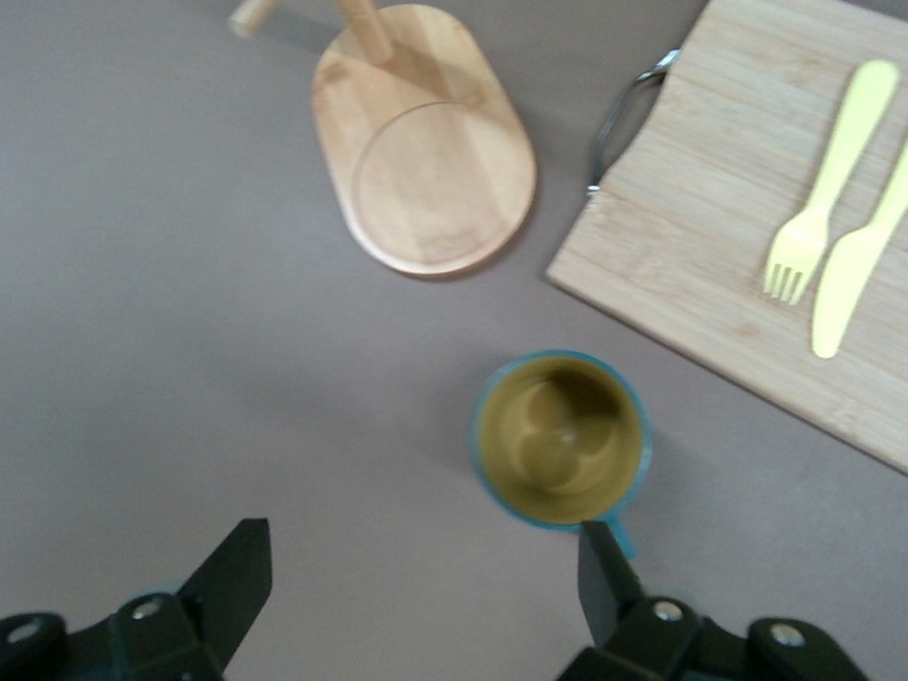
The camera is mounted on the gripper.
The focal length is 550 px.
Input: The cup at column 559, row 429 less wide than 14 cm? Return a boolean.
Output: true
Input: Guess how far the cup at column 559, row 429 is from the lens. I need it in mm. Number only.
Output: 316
